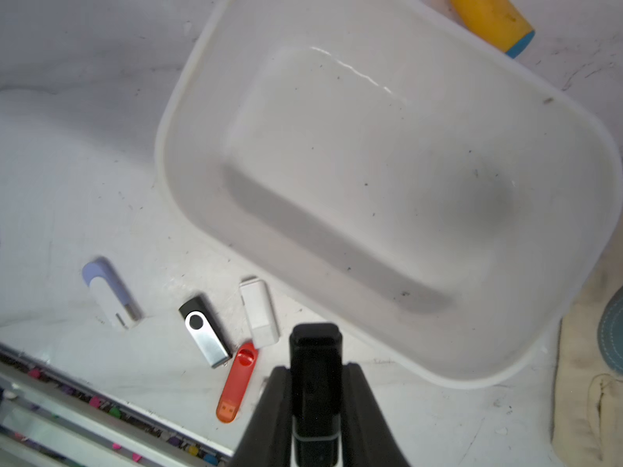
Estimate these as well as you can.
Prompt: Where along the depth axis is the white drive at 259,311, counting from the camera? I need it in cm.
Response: Depth: 20.9 cm.

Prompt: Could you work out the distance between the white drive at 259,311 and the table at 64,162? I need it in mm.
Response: Around 194 mm, point to point.

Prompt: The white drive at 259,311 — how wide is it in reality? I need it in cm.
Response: About 2.2 cm.

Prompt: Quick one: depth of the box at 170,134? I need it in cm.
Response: I'd estimate 15.9 cm.

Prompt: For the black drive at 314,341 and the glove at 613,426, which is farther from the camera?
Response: The glove is farther.

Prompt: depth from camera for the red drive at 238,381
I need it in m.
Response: About 0.214 m from the camera.

